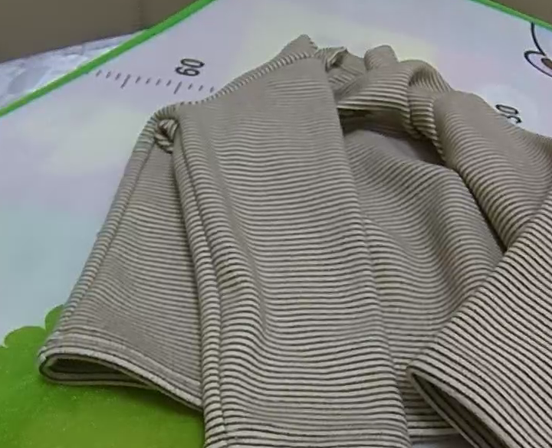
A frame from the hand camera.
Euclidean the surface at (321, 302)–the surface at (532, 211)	139 mm.
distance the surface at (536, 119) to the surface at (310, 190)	284 mm.
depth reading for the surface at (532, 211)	314 mm.
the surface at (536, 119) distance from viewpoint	499 mm.
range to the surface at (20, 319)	288 mm.
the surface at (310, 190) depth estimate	347 mm.
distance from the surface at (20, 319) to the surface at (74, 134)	191 mm.
